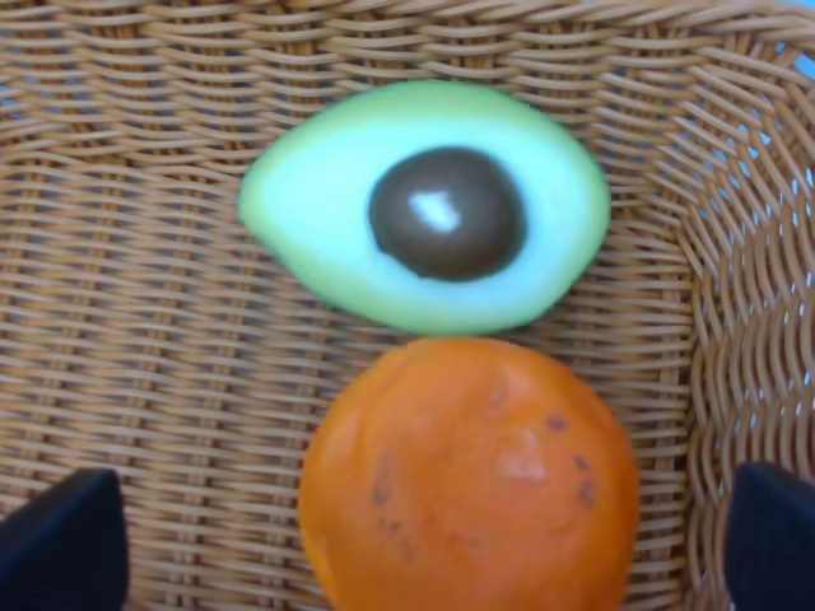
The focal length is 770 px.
Q1. If you measured from the camera, would the orange or the halved avocado be closer?
A1. The orange

Q2. How wide is the halved avocado, for grasping purposes?
A2. About 0.075 m

Q3. I want to know how far the halved avocado seen at (427, 205) is from the orange seen at (471, 477).
A3. About 0.063 m

